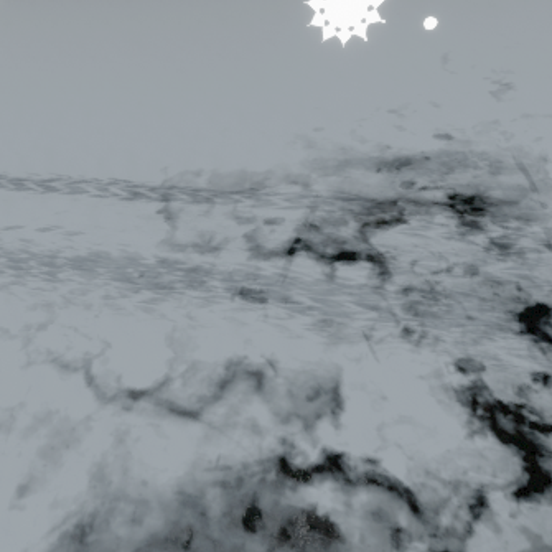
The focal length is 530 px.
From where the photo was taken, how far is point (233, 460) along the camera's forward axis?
207 cm

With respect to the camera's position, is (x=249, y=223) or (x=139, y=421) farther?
(x=249, y=223)

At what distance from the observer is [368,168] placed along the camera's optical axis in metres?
3.37

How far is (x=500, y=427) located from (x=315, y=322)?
0.85 metres

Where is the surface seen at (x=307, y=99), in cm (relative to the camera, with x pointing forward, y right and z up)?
(404, 21, 134)

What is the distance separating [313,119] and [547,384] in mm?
2316

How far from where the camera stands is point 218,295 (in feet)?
8.75

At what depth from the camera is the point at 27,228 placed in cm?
310

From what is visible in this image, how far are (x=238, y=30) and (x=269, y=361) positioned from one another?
3834 mm

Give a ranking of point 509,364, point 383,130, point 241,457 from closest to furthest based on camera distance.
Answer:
point 241,457, point 509,364, point 383,130

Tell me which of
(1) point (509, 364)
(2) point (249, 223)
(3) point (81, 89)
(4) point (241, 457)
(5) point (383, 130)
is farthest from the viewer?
(3) point (81, 89)

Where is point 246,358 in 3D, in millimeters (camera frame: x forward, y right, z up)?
(2406, -147, -372)

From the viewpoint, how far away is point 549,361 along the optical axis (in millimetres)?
2366

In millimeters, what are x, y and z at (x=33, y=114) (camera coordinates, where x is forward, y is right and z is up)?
(4117, -2013, 1343)

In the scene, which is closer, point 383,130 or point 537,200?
point 537,200

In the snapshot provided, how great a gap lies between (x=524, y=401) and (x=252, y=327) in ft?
3.75

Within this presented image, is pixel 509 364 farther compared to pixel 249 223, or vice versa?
pixel 249 223

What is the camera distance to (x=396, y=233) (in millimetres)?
2942

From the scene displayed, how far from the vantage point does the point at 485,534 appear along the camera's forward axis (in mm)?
1892

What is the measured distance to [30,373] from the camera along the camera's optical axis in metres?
2.36

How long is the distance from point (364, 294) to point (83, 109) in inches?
113

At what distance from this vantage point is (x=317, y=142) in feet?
11.8

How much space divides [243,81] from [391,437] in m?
3.18
